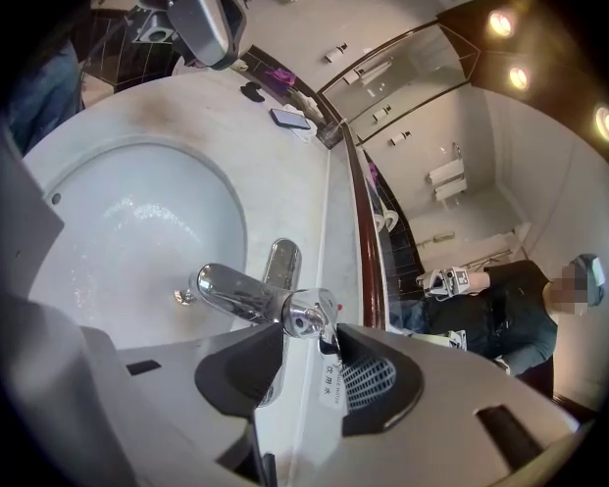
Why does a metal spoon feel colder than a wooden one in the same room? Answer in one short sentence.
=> Metal conducts heat away from your hand faster than wood does.
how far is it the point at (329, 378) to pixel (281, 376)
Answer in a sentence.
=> The segment joining the point at (329, 378) and pixel (281, 376) has a length of 7.2 cm.
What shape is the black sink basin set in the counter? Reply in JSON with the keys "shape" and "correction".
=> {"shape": "round", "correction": "The sink basin is white, not black."}
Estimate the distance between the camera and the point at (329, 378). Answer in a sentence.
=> The point at (329, 378) lies at roughly 17.4 cm from the camera.
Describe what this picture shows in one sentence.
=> A fisheye view of a bathroom counter with a round white sink and a chrome faucet, with gripper jaws in the foreground and a mirror reflecting a person in dark clothes and a cap.
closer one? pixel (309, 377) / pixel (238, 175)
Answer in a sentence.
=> Between pixel (238, 175) and pixel (309, 377), the nearer to the camera turns out to be pixel (309, 377).
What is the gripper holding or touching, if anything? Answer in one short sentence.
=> Its jaws are around the handle end of the chrome faucet, though it isn't clear whether they are touching it.
